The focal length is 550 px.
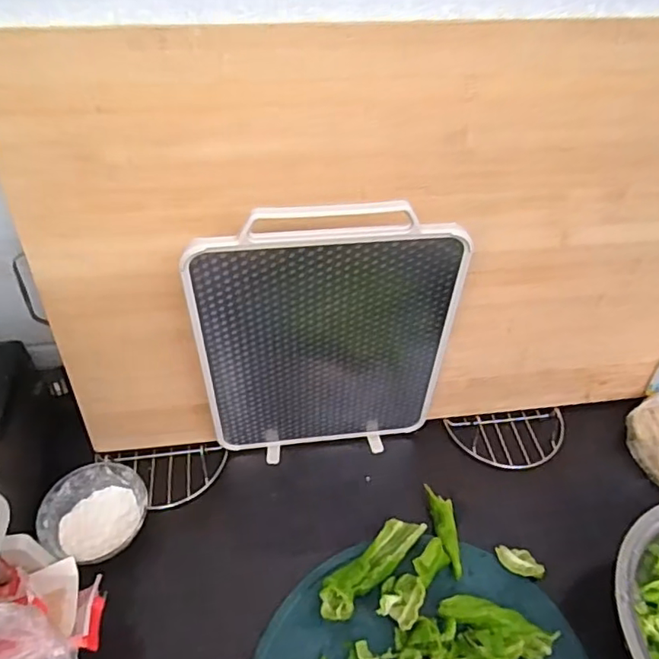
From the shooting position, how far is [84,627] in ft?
1.676

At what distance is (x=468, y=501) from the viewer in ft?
2.385

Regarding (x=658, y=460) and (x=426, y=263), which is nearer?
(x=426, y=263)

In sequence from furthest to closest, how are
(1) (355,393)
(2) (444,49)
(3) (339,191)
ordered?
(1) (355,393), (3) (339,191), (2) (444,49)

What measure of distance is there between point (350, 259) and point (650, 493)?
54.9 cm

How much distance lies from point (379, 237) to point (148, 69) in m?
0.256

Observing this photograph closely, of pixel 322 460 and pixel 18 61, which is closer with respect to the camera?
pixel 18 61

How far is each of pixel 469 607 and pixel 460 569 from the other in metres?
0.051

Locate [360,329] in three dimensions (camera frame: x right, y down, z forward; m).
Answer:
(0.034, 0.000, 0.611)

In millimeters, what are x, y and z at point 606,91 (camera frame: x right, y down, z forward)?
(288, -247, 570)

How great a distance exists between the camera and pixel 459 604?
0.596 metres

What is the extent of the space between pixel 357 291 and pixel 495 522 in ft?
1.228

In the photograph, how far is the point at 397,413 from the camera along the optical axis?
0.751 metres

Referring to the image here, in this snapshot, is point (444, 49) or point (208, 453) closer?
point (444, 49)

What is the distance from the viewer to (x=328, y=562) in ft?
2.106

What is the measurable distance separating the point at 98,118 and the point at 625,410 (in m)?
0.777

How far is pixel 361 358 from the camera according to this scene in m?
0.652

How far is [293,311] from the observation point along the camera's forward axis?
1.896 ft

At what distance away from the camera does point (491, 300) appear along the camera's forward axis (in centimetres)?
68.9

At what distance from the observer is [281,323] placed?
23.21 inches

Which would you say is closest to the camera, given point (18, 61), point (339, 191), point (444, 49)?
point (18, 61)

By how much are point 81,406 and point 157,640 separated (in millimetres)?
287

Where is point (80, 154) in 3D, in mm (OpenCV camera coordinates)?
(-235, -165, 516)
